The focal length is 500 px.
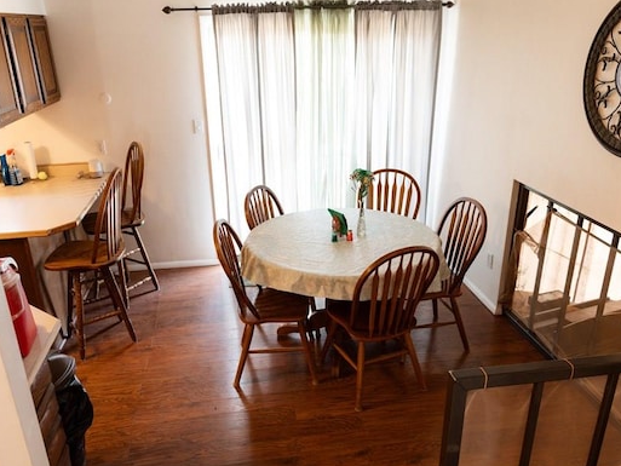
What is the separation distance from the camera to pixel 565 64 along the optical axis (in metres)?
2.68

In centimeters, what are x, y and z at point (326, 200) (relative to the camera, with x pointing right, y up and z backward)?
(14, 28, -433)

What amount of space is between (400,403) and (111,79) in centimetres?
315

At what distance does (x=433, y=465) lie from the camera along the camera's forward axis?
7.78 ft

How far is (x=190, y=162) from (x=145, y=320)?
1.35 m

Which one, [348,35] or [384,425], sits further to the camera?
[348,35]

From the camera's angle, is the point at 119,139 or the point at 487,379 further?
the point at 119,139

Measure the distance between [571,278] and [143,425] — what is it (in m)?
2.50

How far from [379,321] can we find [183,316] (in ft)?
5.50

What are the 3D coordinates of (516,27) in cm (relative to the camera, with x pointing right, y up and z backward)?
(128, 129, -312)

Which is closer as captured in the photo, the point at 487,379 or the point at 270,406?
the point at 487,379

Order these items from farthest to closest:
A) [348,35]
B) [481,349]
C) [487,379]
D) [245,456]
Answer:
[348,35] > [481,349] > [245,456] > [487,379]

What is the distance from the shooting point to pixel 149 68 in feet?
12.7

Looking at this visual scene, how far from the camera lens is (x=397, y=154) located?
427 centimetres

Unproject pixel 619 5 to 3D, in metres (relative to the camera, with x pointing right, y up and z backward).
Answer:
(1.39, 1.02, -2.26)

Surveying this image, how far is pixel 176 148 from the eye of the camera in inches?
162

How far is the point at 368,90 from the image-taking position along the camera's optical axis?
160 inches

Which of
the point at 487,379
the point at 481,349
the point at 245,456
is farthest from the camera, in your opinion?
the point at 481,349

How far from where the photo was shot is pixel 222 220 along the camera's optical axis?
9.51 feet

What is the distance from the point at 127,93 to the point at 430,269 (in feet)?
9.06

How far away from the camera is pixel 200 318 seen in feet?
11.9

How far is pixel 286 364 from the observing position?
309cm

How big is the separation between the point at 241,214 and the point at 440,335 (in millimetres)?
1951
